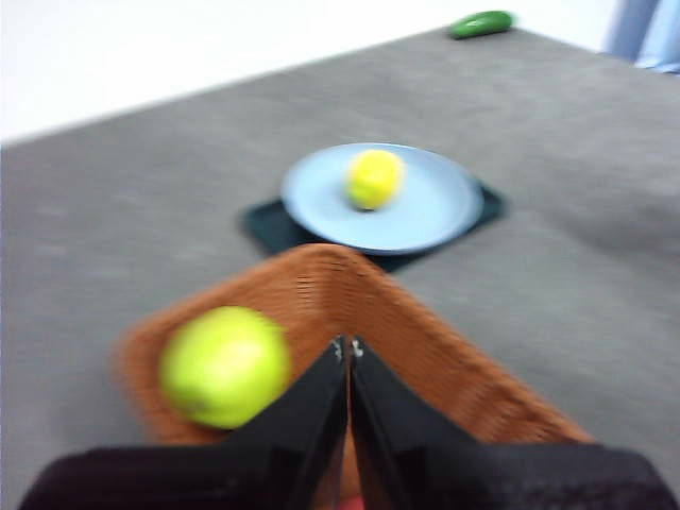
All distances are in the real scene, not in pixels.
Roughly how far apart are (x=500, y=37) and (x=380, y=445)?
1105mm

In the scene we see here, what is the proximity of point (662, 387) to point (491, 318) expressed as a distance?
13.7 centimetres

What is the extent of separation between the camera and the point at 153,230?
0.530 metres

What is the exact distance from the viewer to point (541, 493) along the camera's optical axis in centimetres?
5.2

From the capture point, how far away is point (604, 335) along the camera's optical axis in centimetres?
41.7

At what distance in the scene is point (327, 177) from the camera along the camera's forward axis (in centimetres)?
57.4

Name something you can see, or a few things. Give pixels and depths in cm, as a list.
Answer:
- basket (426, 350): 34.5 cm

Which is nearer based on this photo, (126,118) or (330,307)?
(330,307)

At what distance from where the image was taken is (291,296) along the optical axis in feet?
1.316

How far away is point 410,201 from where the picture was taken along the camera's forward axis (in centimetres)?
55.5

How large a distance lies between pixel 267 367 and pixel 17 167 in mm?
522

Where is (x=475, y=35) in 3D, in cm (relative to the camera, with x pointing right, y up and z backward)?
(26.6, 46.0, -101.1)

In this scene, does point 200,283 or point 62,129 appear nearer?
point 200,283

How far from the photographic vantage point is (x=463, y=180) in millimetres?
546

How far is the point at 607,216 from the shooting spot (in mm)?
547

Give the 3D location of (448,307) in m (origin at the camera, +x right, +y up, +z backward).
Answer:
(0.092, -0.047, -0.441)

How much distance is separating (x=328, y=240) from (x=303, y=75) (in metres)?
0.488

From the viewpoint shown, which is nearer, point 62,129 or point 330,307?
point 330,307
